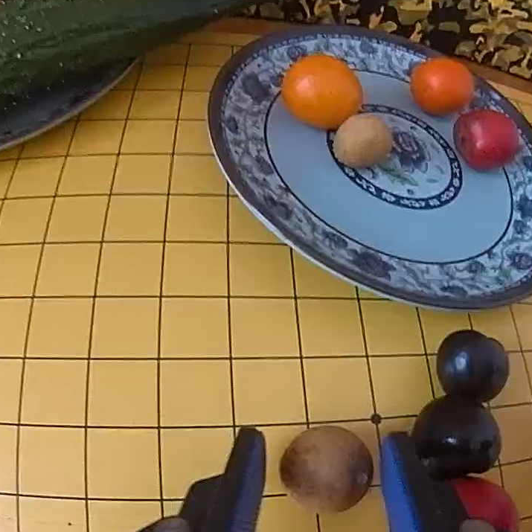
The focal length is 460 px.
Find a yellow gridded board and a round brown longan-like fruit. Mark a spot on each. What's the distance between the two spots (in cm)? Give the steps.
Yellow gridded board: pixel (56, 339), depth ≈ 13.4 cm
Round brown longan-like fruit: pixel (327, 469), depth ≈ 11.7 cm
Gap across the image ≈ 9.6 cm
Depth gap = 13.4 - 11.7 = 1.7 cm
Distance = √(gap across the image² + depth gap²) = √(9.6² + 1.7²) = 9.7 cm
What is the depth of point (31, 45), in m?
0.124
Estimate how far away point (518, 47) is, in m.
0.266
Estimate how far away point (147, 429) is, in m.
0.131
